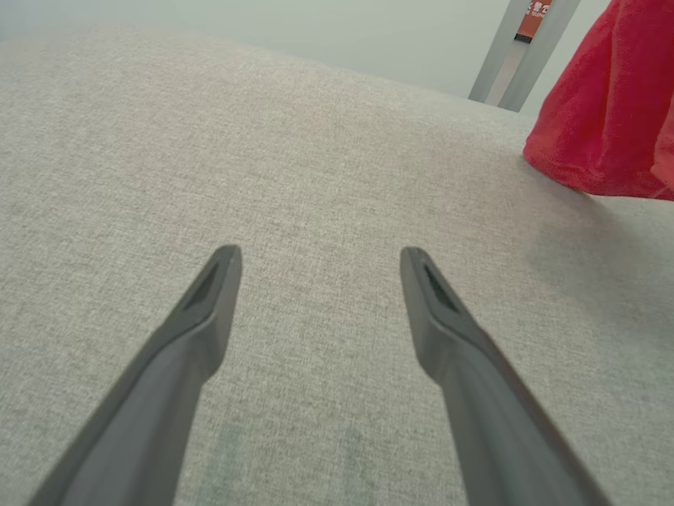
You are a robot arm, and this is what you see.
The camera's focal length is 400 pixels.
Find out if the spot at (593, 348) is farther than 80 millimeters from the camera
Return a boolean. True
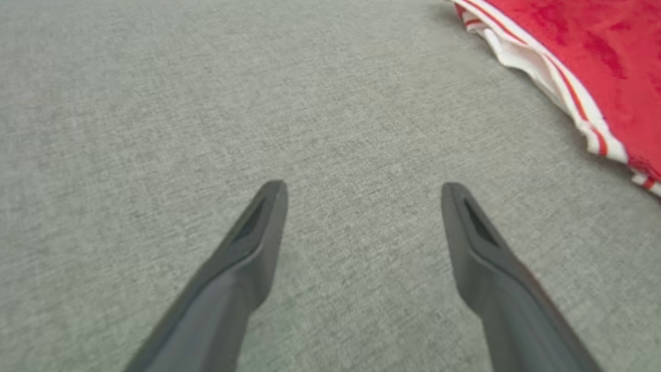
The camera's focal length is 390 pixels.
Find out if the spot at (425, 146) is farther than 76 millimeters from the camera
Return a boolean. True
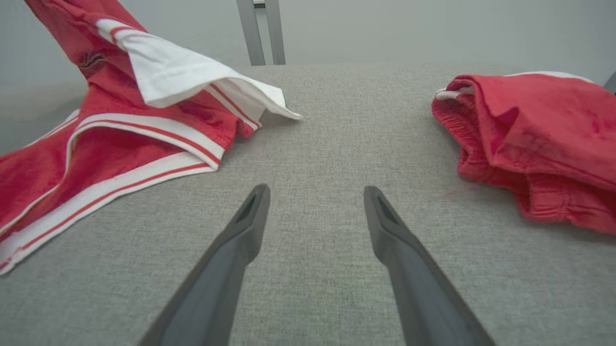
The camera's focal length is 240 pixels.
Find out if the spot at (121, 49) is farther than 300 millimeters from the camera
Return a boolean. False
